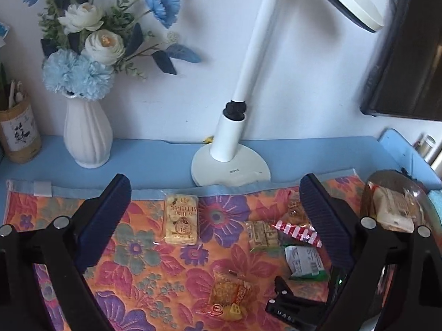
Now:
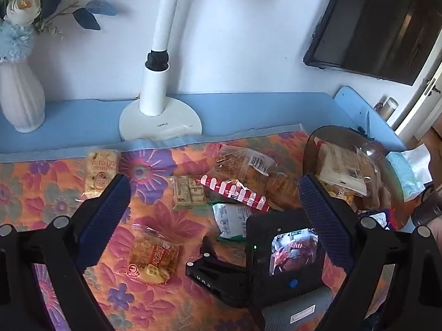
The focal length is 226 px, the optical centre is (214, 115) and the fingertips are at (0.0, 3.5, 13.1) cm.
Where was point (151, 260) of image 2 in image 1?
[234, 299]
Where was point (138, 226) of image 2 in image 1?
[218, 268]
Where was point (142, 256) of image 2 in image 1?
[225, 296]
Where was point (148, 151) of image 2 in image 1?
[225, 197]
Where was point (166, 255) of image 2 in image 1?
[247, 294]
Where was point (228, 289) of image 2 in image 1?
[310, 321]
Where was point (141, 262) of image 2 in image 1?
[225, 302]
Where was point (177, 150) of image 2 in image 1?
[251, 196]
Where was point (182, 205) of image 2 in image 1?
[258, 248]
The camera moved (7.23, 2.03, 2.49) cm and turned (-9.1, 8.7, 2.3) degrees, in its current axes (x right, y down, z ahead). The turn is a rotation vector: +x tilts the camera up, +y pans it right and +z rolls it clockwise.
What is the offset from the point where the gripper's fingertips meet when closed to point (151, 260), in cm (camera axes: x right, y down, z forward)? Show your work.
Same point in image 1: (234, 299)
Lens distortion: too large to triangulate
Depth by eye ≈ 21.5 cm
Right of the camera ≈ -7.3 cm
Down from the camera ≈ 16.8 cm
From the fingertips = (right, down, depth) - fingertips = (-7.3, 16.8, 21.5) - (0.0, 3.5, 13.1) = (-7.3, 13.3, 8.4) cm
Between the fingers? no
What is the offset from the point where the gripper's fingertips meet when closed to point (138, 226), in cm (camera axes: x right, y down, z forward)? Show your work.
Same point in image 1: (218, 268)
Lens distortion: too large to triangulate
Depth by eye ≈ 27.1 cm
Right of the camera ≈ -10.3 cm
Down from the camera ≈ 15.3 cm
From the fingertips = (right, down, depth) - fingertips = (-10.3, 15.3, 27.1) - (0.0, 3.5, 13.1) = (-10.3, 11.8, 14.0) cm
Between the fingers? no
